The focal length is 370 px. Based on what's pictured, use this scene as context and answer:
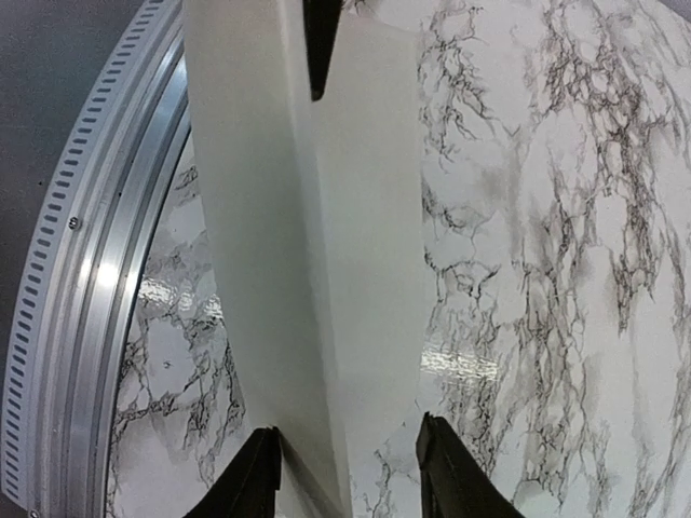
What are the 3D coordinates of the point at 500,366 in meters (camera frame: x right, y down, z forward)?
(0.117, 0.078, 0.242)

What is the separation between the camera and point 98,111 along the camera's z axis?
27.6 cm

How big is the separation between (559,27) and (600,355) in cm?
34.2

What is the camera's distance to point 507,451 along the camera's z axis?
9.04 inches

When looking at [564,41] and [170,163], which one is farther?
[564,41]

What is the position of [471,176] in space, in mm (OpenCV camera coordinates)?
(103, -61, 268)

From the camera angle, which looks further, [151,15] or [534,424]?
[151,15]

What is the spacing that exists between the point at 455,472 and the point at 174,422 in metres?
0.225

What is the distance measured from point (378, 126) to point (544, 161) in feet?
0.473

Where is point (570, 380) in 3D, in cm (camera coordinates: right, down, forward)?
(18.2, 9.6, 24.0)

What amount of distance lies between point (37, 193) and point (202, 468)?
0.276 metres

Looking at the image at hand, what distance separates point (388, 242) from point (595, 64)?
0.320m

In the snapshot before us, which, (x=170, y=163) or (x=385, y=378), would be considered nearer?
(x=385, y=378)

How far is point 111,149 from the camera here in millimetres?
268

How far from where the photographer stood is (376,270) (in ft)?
0.814

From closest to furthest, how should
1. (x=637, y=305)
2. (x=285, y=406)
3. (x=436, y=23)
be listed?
(x=285, y=406), (x=637, y=305), (x=436, y=23)

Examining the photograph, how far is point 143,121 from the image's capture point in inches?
10.74

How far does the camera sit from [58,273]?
247 mm

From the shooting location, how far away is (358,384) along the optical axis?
233mm

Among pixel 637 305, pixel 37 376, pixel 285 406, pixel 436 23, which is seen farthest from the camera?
pixel 436 23

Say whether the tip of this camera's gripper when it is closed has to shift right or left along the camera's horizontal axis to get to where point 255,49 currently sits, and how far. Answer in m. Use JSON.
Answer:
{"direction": "left", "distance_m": 0.017}

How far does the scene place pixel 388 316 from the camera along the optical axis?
0.801 feet

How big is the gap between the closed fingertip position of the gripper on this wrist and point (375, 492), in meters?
0.173

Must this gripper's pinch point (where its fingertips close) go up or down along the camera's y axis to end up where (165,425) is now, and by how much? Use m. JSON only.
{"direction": "down", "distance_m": 0.068}

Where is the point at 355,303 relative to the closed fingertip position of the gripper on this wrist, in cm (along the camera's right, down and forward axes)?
(1.1, -2.1, 14.9)

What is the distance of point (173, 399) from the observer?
232 mm

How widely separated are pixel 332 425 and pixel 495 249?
216mm
